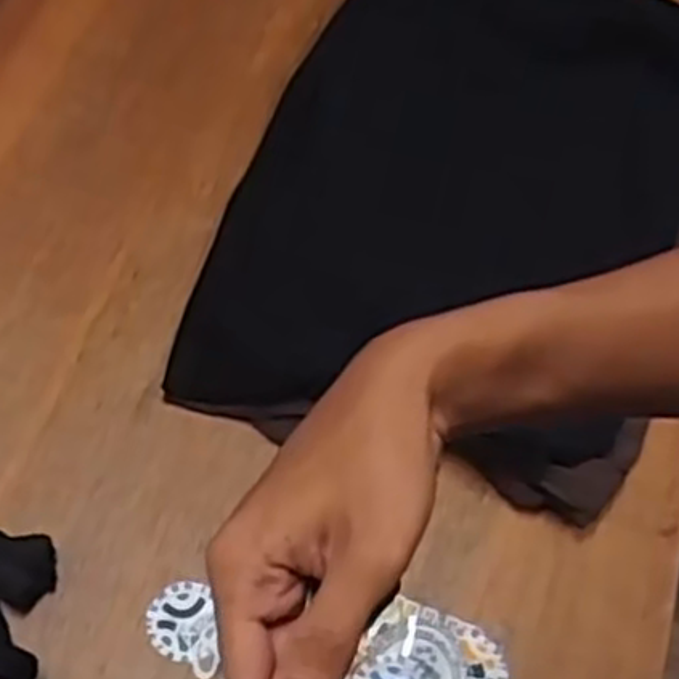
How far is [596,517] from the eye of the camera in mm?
792

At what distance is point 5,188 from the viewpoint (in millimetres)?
918

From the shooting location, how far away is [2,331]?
2.786 feet

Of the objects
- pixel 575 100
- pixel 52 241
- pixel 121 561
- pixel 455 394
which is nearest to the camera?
pixel 455 394

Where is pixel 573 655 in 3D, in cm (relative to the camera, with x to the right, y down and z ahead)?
(16.1, 21.8, 74.8)

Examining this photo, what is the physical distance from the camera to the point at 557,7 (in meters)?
1.011

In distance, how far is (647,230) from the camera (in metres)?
0.995

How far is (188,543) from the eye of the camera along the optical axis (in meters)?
0.771

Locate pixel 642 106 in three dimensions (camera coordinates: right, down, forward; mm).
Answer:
(263, -200, 990)

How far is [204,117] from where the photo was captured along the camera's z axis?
979 mm

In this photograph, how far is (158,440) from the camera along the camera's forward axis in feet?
2.673

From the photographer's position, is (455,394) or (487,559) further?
(487,559)

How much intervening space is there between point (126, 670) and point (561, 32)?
65.9 cm

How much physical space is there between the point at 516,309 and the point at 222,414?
1.438ft

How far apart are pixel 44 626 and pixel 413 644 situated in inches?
10.09

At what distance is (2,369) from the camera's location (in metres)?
0.834

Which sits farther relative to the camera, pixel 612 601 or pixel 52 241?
pixel 52 241

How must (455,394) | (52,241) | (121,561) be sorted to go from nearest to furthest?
(455,394) → (121,561) → (52,241)

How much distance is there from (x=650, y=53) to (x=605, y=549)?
0.454 meters

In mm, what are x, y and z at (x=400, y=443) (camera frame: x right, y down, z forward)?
(21, 37, 379)

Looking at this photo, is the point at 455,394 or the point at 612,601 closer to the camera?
the point at 455,394

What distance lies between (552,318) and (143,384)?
0.471 m

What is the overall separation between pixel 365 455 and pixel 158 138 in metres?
0.646
